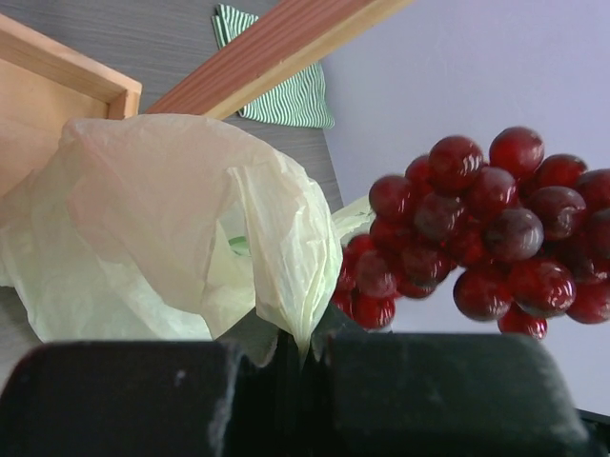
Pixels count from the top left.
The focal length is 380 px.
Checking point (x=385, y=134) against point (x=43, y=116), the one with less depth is point (x=43, y=116).
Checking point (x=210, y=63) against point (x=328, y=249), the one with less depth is point (x=328, y=249).
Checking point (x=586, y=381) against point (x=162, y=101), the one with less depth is point (x=162, y=101).
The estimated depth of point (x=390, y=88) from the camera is 0.769 m.
